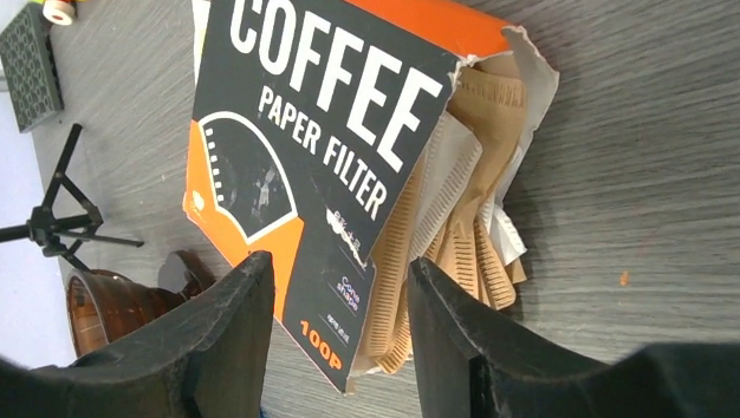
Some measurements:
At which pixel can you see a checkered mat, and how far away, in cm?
I don't see any checkered mat in this image.
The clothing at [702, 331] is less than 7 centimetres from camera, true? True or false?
I can't see the clothing here.
